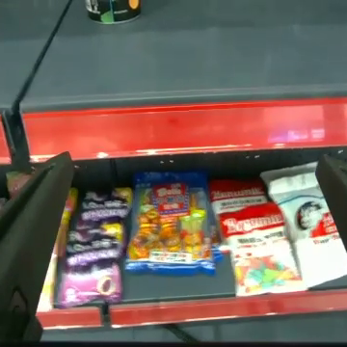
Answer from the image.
Width-wise, the snack bags near [169, 222] comes in at 162mm.
In camera coordinates, the snack bags near [169, 222] has a depth of 612mm.
